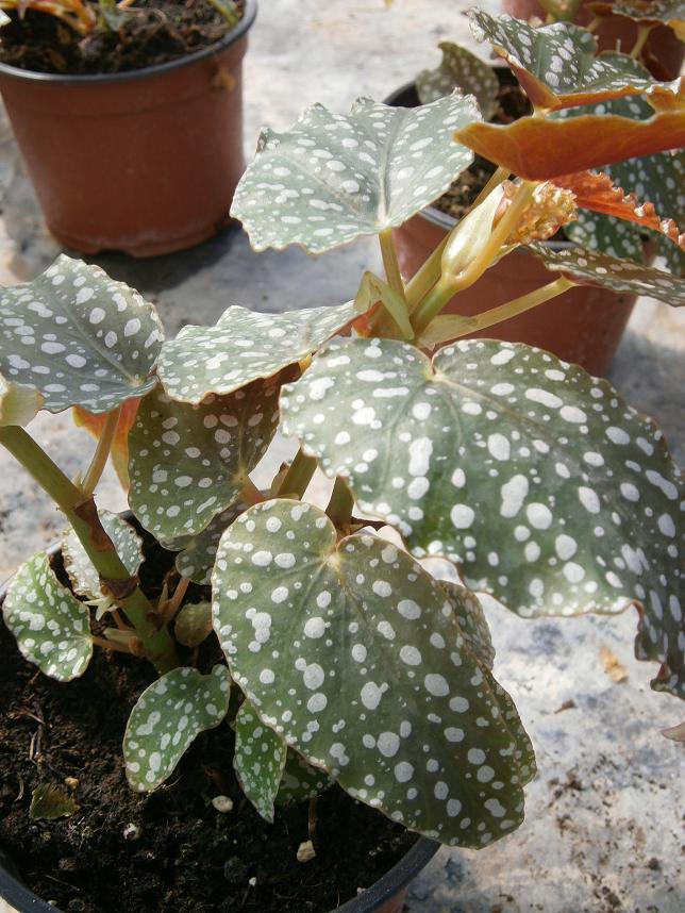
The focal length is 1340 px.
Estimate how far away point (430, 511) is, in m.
0.316
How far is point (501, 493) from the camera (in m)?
0.318
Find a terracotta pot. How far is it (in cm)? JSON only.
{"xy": [514, 277], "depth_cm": 56.4}
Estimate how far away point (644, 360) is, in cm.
65.9
